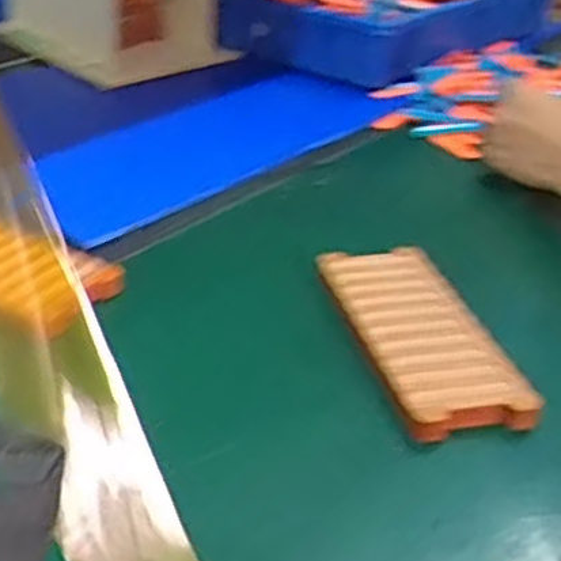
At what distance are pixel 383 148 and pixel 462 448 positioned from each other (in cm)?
48.4

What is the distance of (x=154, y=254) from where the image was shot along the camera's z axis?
641mm

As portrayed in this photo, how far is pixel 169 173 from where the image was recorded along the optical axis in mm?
1047

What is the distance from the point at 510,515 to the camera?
0.438 metres

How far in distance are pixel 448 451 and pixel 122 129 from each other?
0.692 m

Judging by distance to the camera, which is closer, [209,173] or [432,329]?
[432,329]

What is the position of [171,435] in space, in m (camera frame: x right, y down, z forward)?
(-0.068, 0.097, 0.541)

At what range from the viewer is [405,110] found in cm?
89.6

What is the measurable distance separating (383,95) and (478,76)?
0.451ft

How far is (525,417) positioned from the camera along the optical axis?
1.608ft

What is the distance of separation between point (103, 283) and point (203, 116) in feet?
1.608

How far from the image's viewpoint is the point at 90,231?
1093 mm

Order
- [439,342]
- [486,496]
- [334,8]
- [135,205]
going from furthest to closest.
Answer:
[135,205] > [334,8] > [439,342] > [486,496]

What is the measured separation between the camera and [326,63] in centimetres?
100.6

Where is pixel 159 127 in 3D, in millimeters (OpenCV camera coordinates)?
(-148, -188, 1031)

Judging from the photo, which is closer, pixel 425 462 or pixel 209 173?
pixel 425 462

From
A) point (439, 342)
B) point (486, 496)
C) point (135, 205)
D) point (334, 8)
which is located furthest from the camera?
point (135, 205)

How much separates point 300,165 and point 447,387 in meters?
0.346

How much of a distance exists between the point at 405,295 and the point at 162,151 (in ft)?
1.778

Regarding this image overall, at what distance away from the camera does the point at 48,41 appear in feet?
3.440

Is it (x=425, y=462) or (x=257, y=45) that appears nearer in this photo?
(x=425, y=462)

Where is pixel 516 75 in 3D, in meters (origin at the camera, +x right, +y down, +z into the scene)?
(0.284, -0.247, 1.037)

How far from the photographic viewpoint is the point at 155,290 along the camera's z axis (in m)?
0.625
